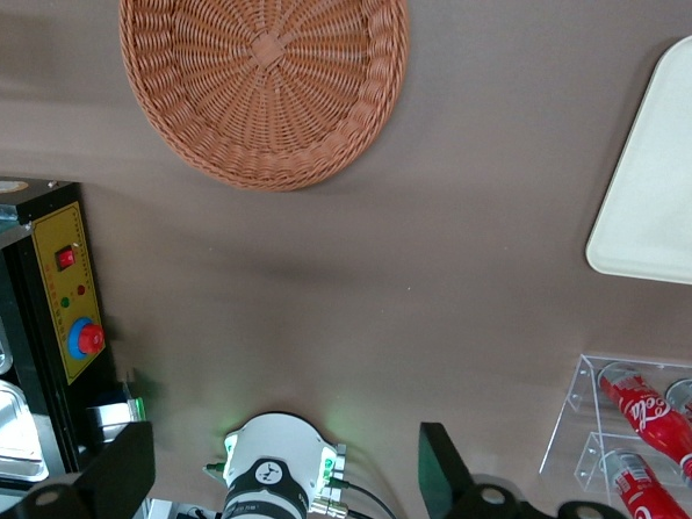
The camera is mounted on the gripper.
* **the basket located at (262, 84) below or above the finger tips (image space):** above
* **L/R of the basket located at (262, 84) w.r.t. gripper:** left
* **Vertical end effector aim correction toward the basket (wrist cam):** up
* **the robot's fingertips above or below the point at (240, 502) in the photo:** above
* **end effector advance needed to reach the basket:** 39 centimeters
